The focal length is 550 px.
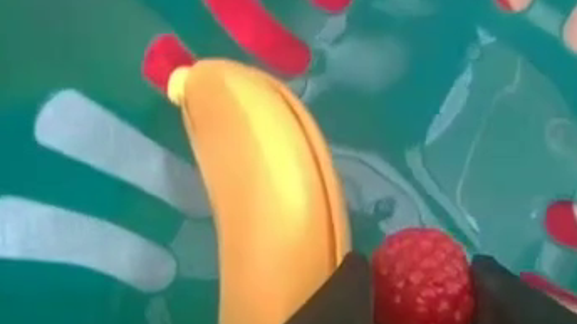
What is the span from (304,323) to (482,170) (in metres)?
0.111

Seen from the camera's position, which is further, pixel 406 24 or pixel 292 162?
pixel 406 24

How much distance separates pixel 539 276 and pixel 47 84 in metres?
0.140

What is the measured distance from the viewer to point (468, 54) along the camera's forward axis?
0.173 meters

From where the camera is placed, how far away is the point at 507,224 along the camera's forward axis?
6.37 inches

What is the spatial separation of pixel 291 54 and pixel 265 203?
64mm

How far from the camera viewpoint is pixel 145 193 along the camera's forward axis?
16.5 centimetres

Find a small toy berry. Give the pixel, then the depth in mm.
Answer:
(425, 286), 94 mm

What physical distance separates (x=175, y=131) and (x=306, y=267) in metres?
0.063

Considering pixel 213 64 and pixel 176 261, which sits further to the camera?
pixel 176 261

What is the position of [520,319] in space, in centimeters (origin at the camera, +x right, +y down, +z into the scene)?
(3.3, 2.2, 7.2)

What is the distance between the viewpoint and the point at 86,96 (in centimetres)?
13.0

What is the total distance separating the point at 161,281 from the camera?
16.8 cm

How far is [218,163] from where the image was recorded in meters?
0.141

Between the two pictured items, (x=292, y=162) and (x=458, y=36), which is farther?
(x=458, y=36)

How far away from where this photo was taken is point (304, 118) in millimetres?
139

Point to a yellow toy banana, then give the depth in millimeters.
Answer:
(255, 202), 132 millimeters

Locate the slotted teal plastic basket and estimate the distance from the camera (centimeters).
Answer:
(25, 86), 11.4 centimeters

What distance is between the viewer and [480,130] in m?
0.169

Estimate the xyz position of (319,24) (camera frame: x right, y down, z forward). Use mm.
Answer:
(10, -44, 178)
